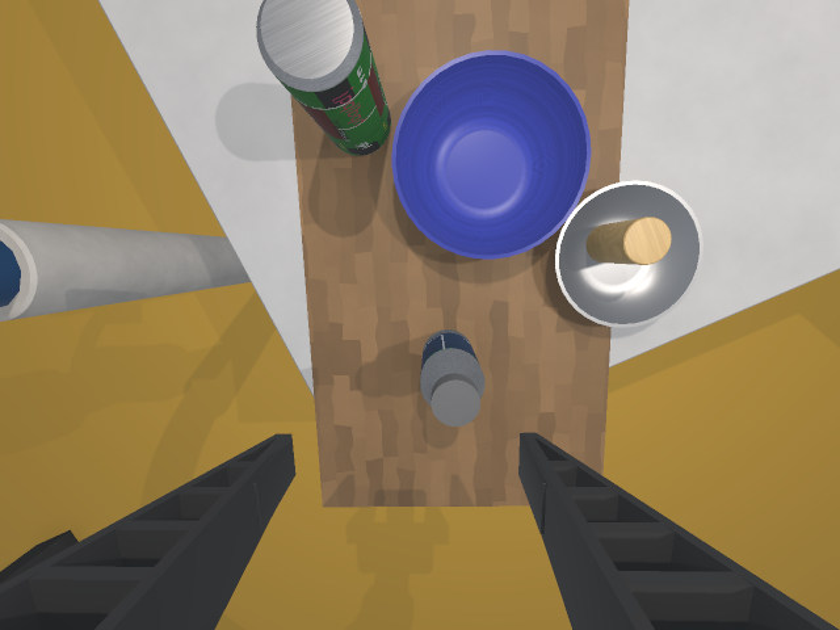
For the TCP to aim directly at the cylinder @ (x=630, y=242), the required in-plane correction is 5.7 in to the right and 2.7 in up.
The Euclidean distance from the gripper fingertips to the can @ (x=327, y=68) is 7.1 in.
In the wrist camera view, aligning the jaws with the bowl @ (x=491, y=154) takes a move of 2.3 in to the right and 5.5 in up.
Only counting the approach direction, the cylinder @ (x=630, y=242) is forward of the fingertip plane by 5.9 in.
To center on the bottle, the arm must translate right.
In camera coordinates, the bottle has a depth of 9.0 in.
Along the tool axis, the bowl @ (x=491, y=154) sits beyond the tool tip by 8.5 in.
